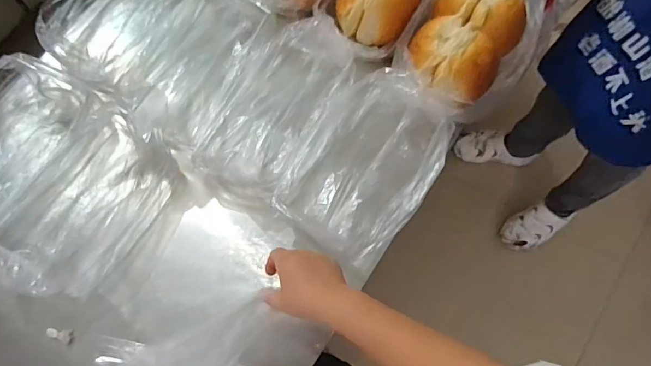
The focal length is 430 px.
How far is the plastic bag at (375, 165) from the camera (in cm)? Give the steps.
Edge pixels: (411, 76), (289, 247)
Physical size ≈ 35.5 cm
Apparent size = √((411 − 289)² + (247 − 76)²) = 210 px
Depth = focal length × physical size ÷ apparent size = 430 × 35.5 ÷ 210 = 72.7 cm
